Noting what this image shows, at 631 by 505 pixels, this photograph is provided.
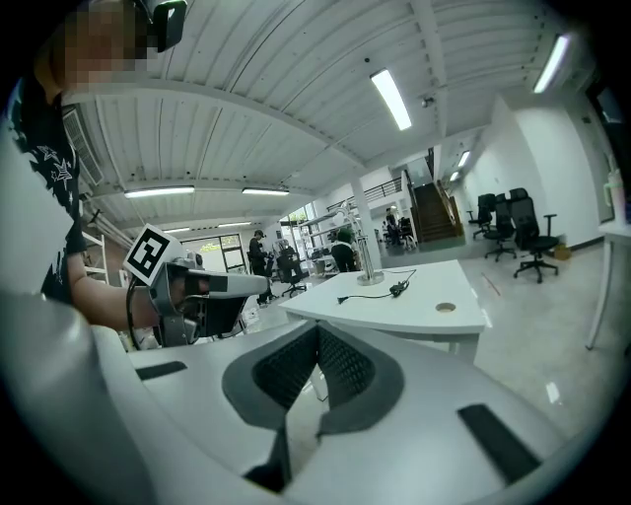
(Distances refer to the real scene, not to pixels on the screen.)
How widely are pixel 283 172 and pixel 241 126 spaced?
1581mm

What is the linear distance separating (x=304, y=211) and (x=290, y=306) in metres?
4.719

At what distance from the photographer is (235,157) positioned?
218.8cm

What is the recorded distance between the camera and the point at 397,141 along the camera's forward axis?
259.5 centimetres

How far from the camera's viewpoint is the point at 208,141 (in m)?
1.607

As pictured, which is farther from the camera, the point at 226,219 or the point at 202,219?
the point at 226,219

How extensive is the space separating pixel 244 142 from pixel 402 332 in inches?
111.64

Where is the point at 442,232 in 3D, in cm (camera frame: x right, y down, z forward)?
(411.7, -55.3, 403.6)

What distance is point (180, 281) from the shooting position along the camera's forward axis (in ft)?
0.462

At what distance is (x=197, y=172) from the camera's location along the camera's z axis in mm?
2146

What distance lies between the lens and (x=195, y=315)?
16.1 centimetres

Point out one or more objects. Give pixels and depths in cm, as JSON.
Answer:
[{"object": "table", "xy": [434, 310], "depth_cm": 33.4}]

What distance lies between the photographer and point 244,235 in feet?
17.388

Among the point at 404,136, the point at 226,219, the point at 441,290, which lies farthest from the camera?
the point at 226,219

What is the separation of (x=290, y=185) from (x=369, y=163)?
2178 millimetres

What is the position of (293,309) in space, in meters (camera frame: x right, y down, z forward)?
(-0.108, 0.275, 0.648)

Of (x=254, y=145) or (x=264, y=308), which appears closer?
(x=254, y=145)

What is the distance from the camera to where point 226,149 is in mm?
1917
